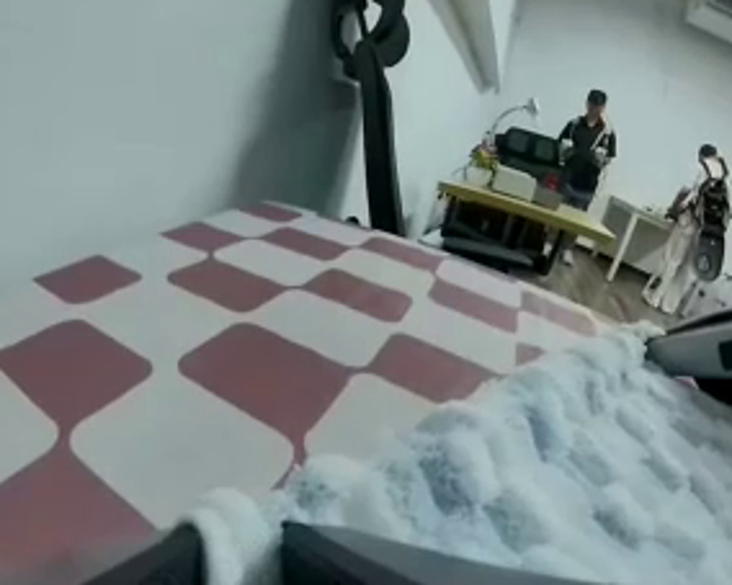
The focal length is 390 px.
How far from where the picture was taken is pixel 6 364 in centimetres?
14.6

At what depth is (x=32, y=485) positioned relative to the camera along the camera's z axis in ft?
0.329

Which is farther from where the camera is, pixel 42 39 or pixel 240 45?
pixel 240 45

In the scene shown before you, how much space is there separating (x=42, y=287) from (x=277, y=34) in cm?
51.3

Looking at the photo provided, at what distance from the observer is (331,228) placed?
19.05 inches

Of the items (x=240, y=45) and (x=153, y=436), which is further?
(x=240, y=45)

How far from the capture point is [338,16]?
65.2 cm

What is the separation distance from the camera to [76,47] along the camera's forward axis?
0.824ft

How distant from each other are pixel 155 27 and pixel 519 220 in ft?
4.853

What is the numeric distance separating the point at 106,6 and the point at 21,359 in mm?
331

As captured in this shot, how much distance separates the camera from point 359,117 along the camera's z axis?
3.126ft

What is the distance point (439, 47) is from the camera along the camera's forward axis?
159.4 cm

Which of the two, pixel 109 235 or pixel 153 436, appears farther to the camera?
pixel 109 235

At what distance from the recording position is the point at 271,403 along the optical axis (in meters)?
0.189

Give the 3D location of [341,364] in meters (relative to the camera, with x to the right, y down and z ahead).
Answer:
(-0.014, 0.043, 0.236)

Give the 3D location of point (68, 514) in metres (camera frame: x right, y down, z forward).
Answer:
(-0.103, 0.082, 0.099)

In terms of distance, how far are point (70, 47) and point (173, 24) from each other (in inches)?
5.40

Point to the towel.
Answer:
(573, 465)
